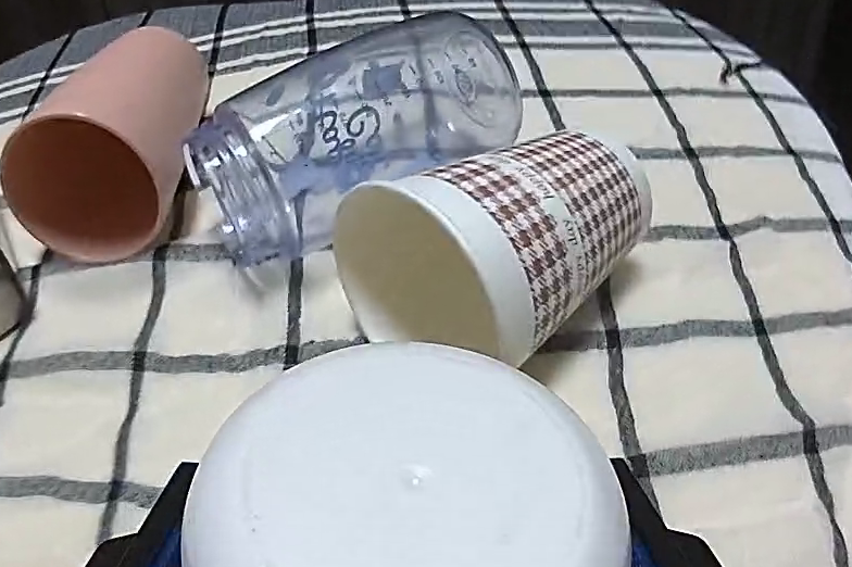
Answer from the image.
I'm wondering whether the paper cup at (477, 253) is less wide than 8 centimeters.
yes
How much length does the paper cup at (477, 253) have? Measure in cm. Digits only.
10.4
Which one is closer to the lens, the cloth or the paper cup at (477, 253), in this image?
paper cup
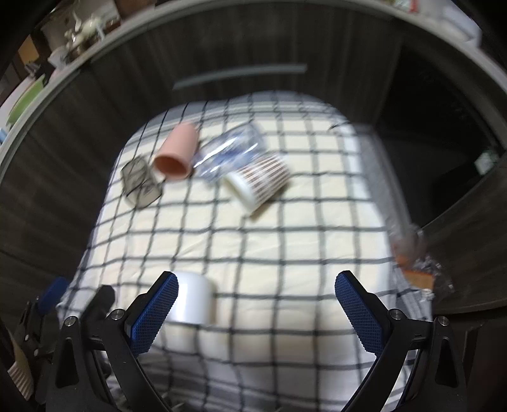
Which one is closer to the lens, the paper cup at (256, 182) or the white cup at (192, 306), in this image?
white cup
